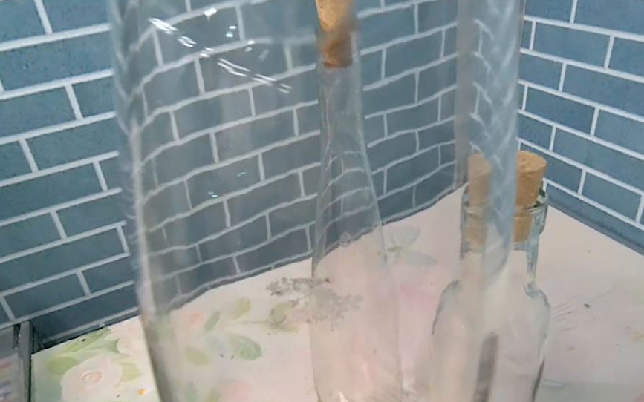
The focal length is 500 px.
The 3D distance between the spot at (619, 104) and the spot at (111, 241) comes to 25.8 inches.
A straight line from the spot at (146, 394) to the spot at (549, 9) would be 26.9 inches long.
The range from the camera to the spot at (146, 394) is 19.6 inches.
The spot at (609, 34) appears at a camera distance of 25.6 inches.
